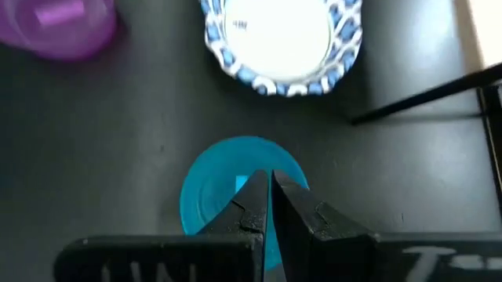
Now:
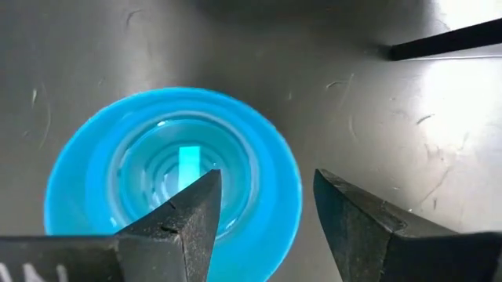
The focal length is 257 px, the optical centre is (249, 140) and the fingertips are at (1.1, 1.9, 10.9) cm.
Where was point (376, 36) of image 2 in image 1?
[345, 112]
